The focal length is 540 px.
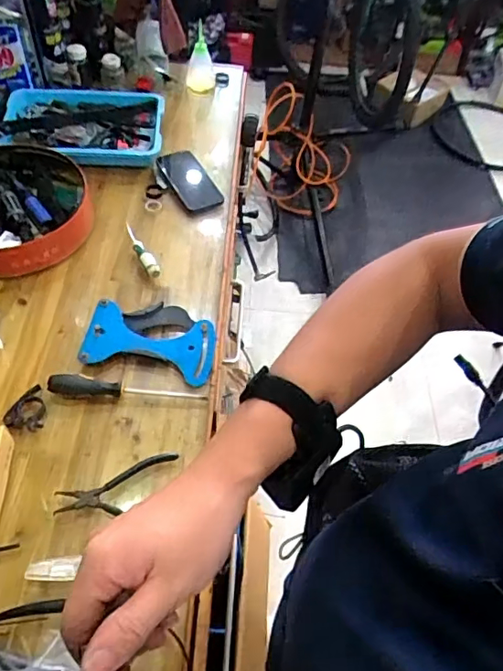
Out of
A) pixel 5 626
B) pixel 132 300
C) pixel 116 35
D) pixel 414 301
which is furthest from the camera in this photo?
pixel 116 35

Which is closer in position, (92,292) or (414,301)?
(414,301)

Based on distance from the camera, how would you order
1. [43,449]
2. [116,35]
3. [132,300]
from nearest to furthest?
1. [43,449]
2. [132,300]
3. [116,35]

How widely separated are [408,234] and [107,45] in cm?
177.3

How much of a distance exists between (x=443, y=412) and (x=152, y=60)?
4.517 ft

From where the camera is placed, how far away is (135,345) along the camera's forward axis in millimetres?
816

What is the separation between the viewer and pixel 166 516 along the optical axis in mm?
302

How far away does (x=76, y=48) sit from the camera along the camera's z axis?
47.92 inches

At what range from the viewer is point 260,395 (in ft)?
1.19

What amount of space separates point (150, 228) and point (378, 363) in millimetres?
708

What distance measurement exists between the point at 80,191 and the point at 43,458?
1.726 feet

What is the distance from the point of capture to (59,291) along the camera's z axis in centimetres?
90.2

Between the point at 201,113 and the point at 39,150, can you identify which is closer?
the point at 39,150

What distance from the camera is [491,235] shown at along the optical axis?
367 mm

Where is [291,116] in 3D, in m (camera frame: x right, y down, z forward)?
(0.170, -0.937, 2.301)

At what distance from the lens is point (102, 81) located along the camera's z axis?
1.24 m

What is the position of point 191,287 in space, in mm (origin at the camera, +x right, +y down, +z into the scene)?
(-105, -84, 941)

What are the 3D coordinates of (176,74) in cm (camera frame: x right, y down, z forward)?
(-19.2, -66.5, 137.1)

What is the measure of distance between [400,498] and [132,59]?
4.273 feet

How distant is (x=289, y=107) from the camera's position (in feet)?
7.43

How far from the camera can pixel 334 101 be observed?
2710mm

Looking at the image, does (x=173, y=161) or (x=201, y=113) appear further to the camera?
(x=201, y=113)

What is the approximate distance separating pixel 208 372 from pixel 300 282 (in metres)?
1.32
